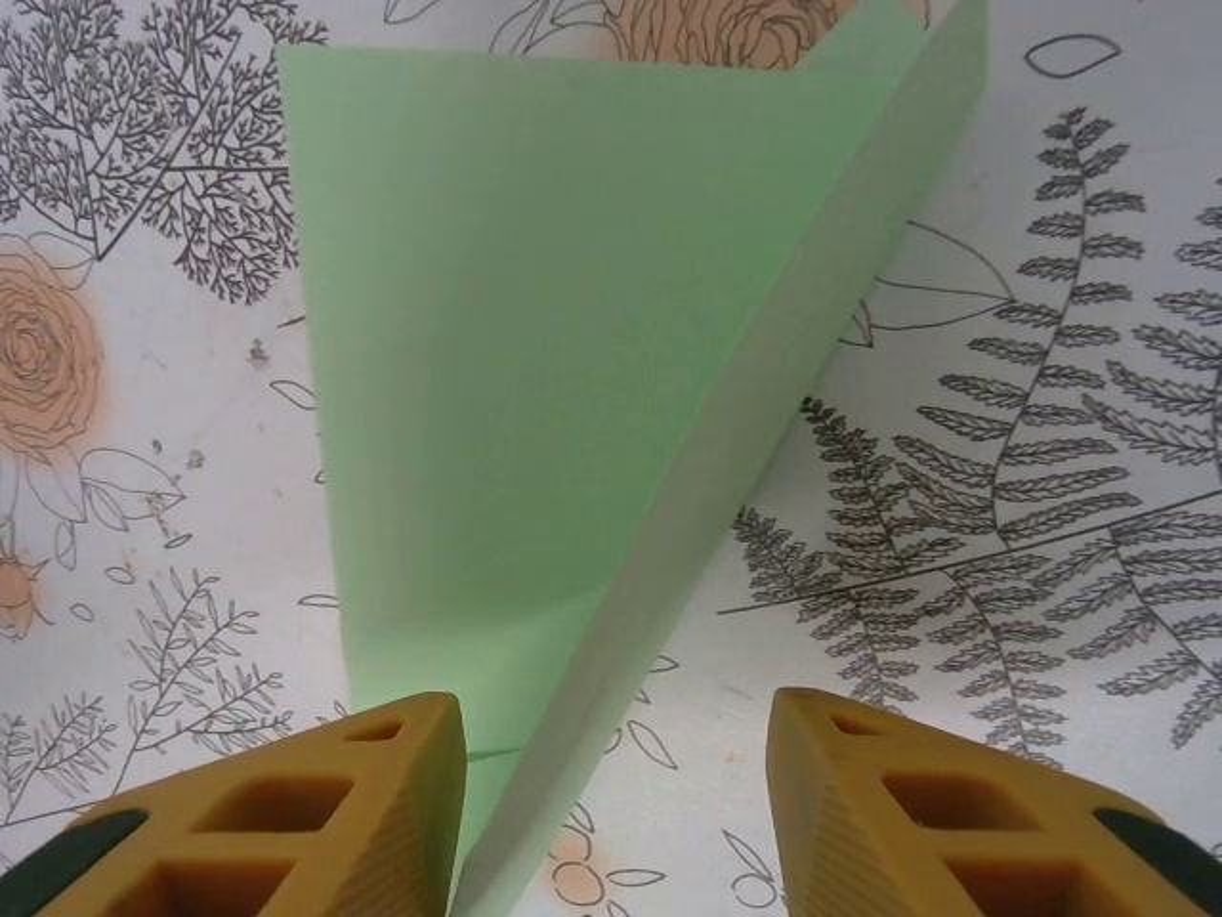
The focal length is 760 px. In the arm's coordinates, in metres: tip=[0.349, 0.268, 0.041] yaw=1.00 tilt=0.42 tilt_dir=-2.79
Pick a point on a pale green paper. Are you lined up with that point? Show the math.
Pale green paper: pixel (587, 272)
Spot straight below the gripper: (672, 643)
Gap right in the picture ~ -0.012 m
Gap up in the picture ~ 0.056 m
Picture right, in the arm's axes = (cos(yaw), sin(yaw)) = (cos(1.00), sin(1.00)) = (0.540, 0.841)
Picture up, in the arm's axes = (-sin(yaw), cos(yaw)) = (-0.841, 0.540)
Move = gap right * picture right + gap up * picture up = -0.012 * (0.540, 0.841) + 0.056 * (-0.841, 0.540) = (-0.054, 0.020) m
Target = tip + move = (0.349, 0.268) + (-0.054, 0.020) = (0.295, 0.288) m
Length of the move = sqrt((-0.054)**2 + 0.020**2) = 0.058 m
Lined up (within 0.02 m)? 0.058 >= 0.02, so no
